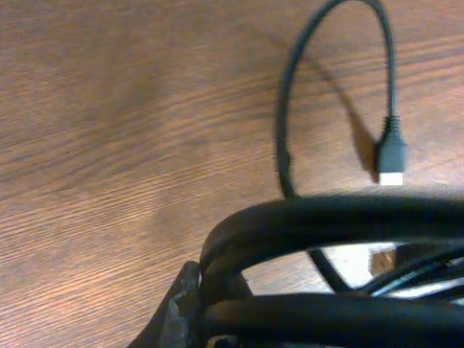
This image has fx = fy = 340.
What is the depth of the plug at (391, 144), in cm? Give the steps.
Real size ≈ 5.4 cm
Edges: (391, 116), (391, 185)
Size in the image = 185 - 116 = 69 px
Depth = focal length * real size / size in the image = 340 * 5.4 / 69 = 26.6 cm
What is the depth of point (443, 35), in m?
0.299
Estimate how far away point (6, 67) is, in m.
0.216
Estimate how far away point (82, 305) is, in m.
0.201
